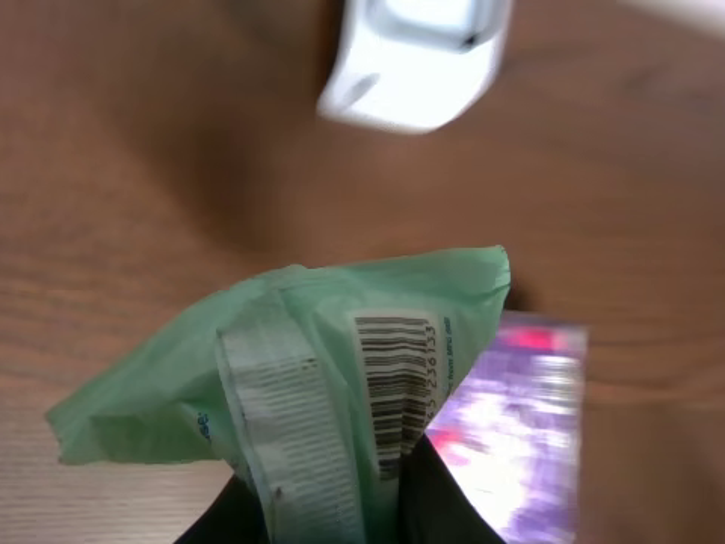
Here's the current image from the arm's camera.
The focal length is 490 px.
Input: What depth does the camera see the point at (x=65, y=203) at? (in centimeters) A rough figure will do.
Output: About 25 centimeters.
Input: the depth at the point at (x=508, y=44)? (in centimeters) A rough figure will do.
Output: About 38 centimeters.
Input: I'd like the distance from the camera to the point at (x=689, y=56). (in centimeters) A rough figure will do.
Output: About 46 centimeters.
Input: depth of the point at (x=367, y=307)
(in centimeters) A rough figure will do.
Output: About 8 centimeters.
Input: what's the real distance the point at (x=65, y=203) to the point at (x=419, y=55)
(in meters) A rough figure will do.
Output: About 0.20 meters.
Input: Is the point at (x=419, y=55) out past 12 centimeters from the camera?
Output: Yep.
